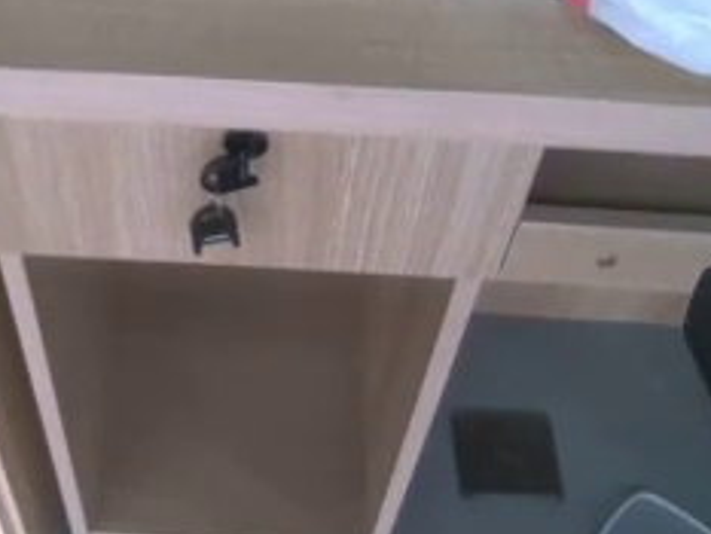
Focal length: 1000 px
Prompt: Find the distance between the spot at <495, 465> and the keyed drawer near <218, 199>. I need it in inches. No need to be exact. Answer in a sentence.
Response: A straight line from the spot at <495, 465> to the keyed drawer near <218, 199> would be 28 inches long.

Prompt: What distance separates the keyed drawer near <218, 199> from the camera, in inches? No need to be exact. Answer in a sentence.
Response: From the viewpoint of this photo, the keyed drawer near <218, 199> is 19 inches away.

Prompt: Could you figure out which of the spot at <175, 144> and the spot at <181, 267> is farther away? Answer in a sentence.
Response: Between the spot at <175, 144> and the spot at <181, 267>, the object deeper in the scene is the spot at <181, 267>.

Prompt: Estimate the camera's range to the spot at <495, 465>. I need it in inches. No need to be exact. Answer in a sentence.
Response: The spot at <495, 465> lies at roughly 44 inches from the camera.

